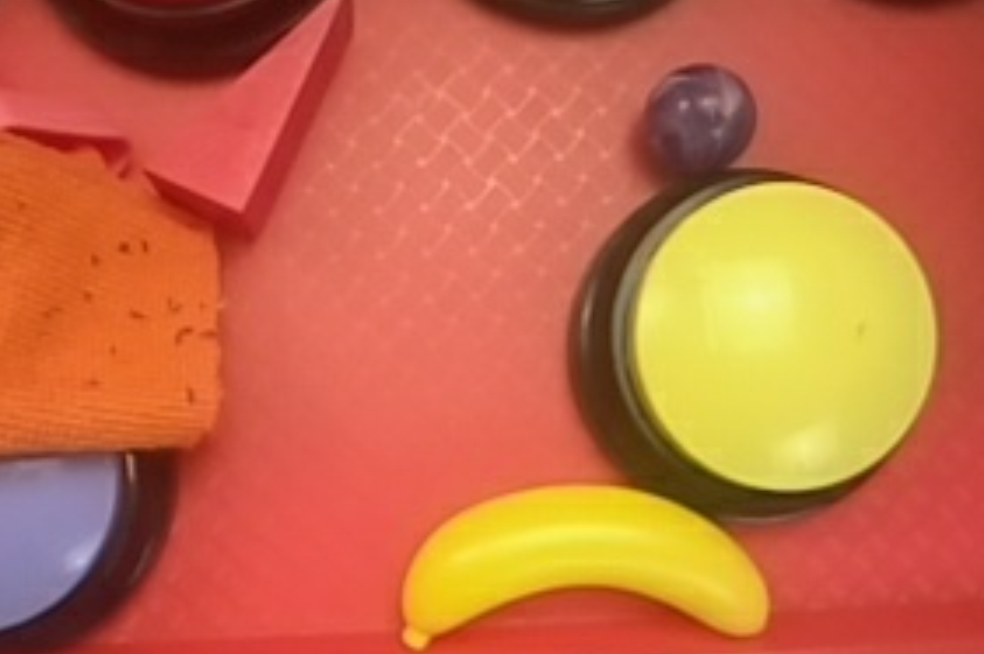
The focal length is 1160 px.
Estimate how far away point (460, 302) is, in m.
0.292
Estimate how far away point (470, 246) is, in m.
0.293
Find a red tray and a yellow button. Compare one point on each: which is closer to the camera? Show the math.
Red tray: at (467, 169), depth ≈ 29.3 cm
Yellow button: at (779, 323), depth ≈ 25.8 cm
Depths: 25.8 < 29.3
Answer: yellow button
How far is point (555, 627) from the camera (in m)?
0.288
